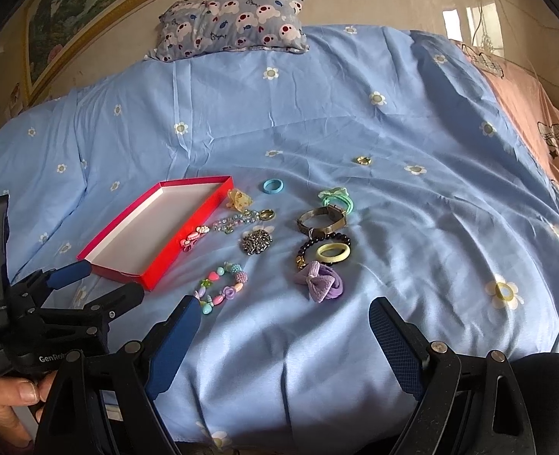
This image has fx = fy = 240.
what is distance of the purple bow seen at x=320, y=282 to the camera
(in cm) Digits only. 19.9
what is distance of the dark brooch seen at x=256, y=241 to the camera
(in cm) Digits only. 30.7
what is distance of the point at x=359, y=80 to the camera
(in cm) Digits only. 55.0
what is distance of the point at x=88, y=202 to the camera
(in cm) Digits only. 65.9
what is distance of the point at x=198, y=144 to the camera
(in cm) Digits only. 65.5
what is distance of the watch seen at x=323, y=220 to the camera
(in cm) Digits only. 32.0
